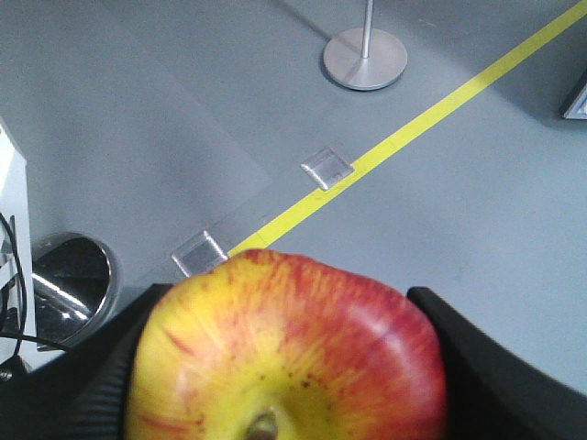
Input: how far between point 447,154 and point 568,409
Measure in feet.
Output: Approx. 4.4 ft
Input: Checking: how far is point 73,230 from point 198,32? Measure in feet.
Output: Approx. 2.8 ft
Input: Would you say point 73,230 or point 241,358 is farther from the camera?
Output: Point 73,230
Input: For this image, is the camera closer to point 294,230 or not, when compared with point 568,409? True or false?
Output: False
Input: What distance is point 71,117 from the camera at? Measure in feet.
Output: Approx. 4.8 ft
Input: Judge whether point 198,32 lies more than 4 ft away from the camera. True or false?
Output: True
